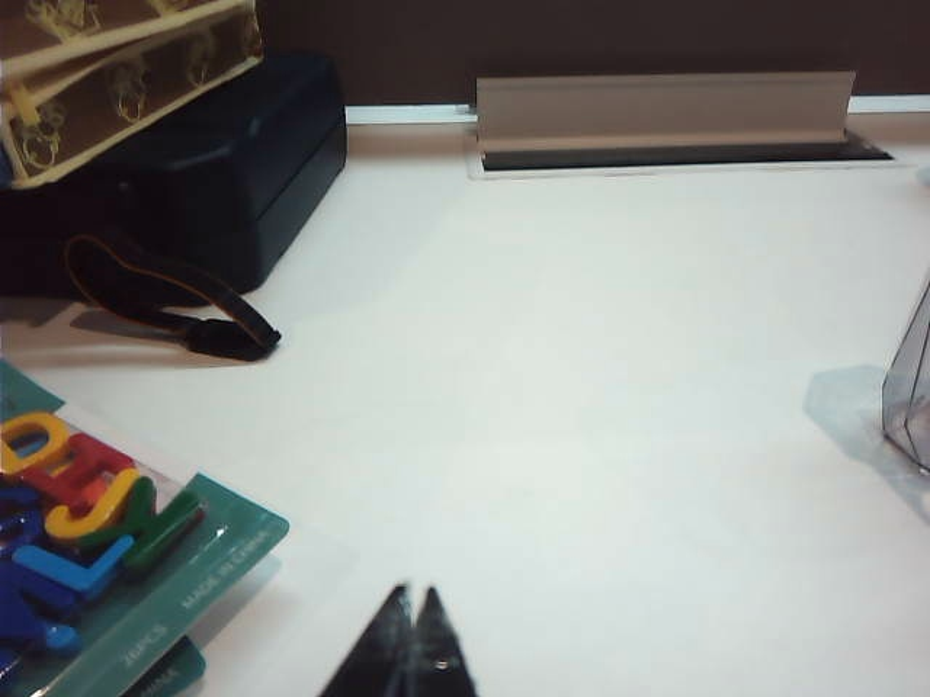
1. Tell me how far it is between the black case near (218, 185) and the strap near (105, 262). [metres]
0.074m
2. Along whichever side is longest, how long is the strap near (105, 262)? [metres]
0.121m
